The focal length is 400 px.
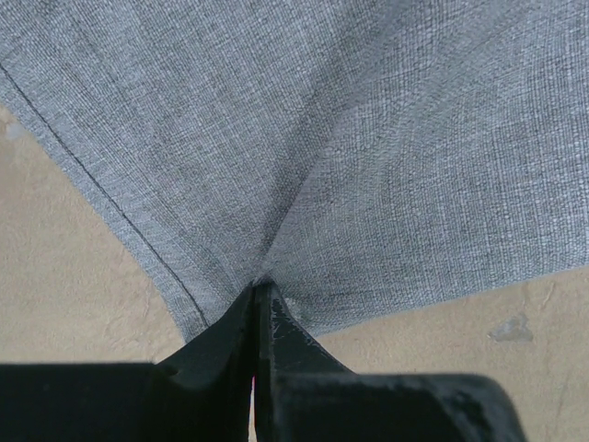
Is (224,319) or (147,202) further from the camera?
(147,202)

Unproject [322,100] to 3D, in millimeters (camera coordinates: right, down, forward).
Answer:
(8, -35, 115)

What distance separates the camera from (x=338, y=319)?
0.153 m

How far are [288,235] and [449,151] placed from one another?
0.057m

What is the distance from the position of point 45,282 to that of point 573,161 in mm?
192

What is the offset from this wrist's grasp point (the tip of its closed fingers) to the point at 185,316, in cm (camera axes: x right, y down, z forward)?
(-3.0, 1.1, 0.5)

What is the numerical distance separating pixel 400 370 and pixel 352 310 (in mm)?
49

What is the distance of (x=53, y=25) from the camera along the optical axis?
0.347 feet

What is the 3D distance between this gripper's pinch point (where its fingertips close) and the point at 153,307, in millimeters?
49

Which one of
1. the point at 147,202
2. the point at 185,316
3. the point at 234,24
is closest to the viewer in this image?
the point at 234,24

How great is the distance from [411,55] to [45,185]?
0.409 feet

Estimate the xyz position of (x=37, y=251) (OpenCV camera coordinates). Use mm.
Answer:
(-99, 12, 148)

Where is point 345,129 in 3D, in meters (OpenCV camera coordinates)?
(0.015, -0.027, 0.118)

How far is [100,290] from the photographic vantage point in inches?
6.17

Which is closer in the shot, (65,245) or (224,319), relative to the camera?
(224,319)

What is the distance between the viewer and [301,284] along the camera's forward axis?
144mm

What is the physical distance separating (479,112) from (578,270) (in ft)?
0.253

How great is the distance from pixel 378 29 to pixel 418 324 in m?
0.112

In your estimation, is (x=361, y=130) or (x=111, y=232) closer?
(x=361, y=130)

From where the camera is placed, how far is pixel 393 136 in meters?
0.119

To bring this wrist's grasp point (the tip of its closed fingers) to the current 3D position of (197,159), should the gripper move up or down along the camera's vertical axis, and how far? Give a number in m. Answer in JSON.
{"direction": "up", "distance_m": 0.045}

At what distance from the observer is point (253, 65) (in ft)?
0.359

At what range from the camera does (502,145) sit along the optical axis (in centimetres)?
11.9

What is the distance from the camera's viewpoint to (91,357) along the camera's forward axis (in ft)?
0.582

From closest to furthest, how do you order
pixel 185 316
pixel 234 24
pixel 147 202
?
pixel 234 24 → pixel 147 202 → pixel 185 316

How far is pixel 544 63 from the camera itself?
108 millimetres

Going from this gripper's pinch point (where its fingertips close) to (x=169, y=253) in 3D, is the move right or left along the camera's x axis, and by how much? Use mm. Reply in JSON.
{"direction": "left", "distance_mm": 32}
